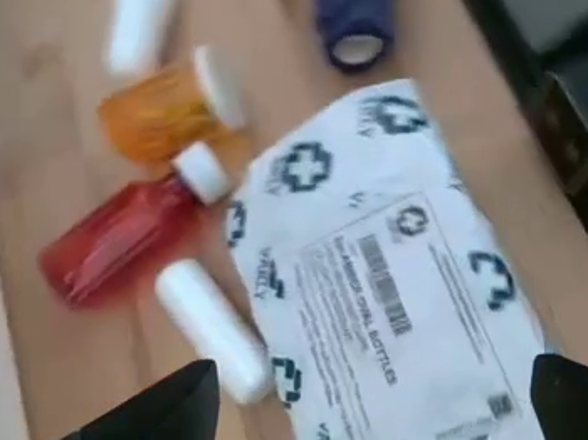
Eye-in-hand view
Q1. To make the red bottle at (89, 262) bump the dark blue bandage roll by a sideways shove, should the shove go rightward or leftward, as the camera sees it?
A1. Rightward.

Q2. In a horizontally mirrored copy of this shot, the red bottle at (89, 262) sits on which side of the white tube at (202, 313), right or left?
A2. Right.

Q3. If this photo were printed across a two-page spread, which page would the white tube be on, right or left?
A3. Left.

